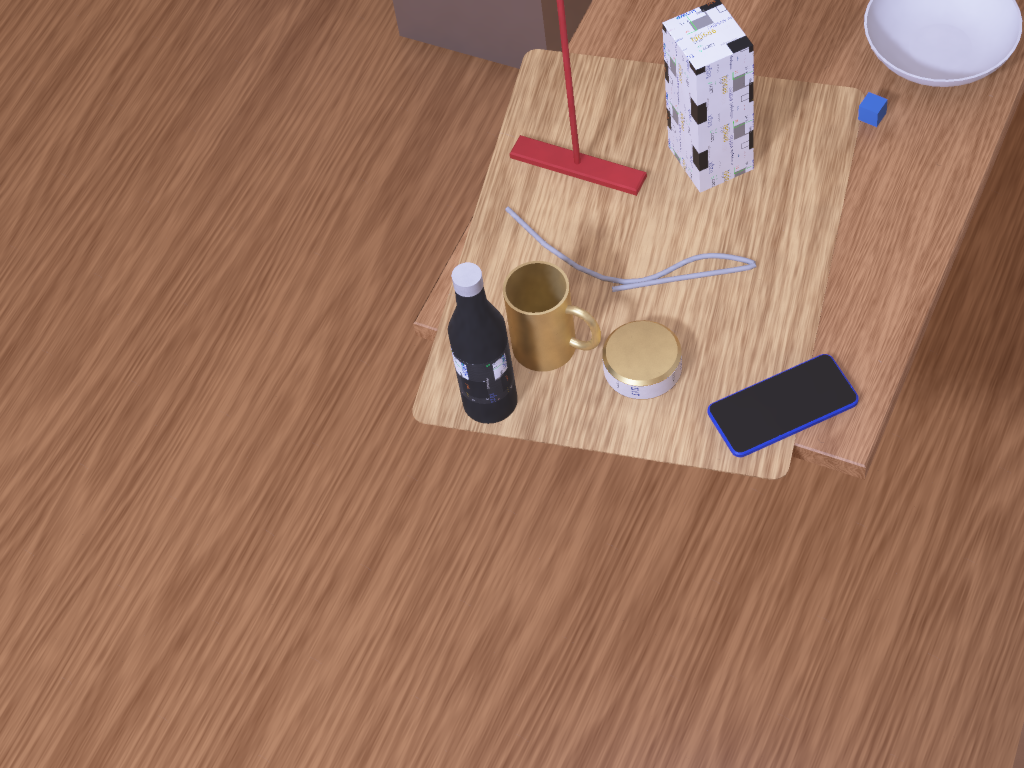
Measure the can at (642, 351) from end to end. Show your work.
Real size ≈ 8.8 cm
Endpoints: (642, 320), (642, 399)
Apparent size = 399 - 320 = 79 px
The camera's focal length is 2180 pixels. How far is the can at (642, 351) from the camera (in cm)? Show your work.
Depth = focal length * real size / apparent size = 2180 * 8.8 / 79 = 242.8 cm
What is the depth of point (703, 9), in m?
2.353
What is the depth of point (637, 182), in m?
2.486
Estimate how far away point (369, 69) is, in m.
3.544
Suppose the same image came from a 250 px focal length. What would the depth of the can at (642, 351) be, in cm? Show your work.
Depth = focal length * real size / apparent size = 250 * 8.8 / 79 = 27.8 cm
